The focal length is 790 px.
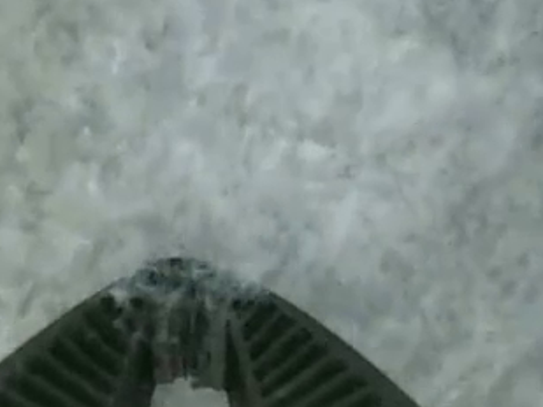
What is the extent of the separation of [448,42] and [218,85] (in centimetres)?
3.3

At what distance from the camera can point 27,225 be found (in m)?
0.110

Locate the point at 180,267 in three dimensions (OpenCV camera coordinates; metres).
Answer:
(-0.013, 0.009, 0.115)

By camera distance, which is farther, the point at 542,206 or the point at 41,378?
the point at 542,206

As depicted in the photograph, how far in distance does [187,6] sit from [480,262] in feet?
0.192

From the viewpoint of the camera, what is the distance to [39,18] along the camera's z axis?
101 mm

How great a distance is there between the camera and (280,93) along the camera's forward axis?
0.358ft

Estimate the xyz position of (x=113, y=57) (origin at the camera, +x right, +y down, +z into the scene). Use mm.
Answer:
(-21, -20, 104)

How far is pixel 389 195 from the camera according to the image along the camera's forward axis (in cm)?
11.6

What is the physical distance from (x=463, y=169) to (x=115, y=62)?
52 millimetres

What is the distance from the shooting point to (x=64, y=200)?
110mm

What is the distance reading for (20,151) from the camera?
0.350 feet

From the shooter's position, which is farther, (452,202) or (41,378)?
(452,202)

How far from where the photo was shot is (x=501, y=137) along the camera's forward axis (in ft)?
0.379

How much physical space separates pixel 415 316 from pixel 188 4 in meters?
0.058

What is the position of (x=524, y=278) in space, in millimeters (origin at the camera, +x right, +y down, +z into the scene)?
(39, 11, 124)

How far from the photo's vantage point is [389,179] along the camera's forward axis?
0.115 m

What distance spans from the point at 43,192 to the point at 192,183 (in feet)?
0.067

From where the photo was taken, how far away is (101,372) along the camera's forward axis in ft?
0.328
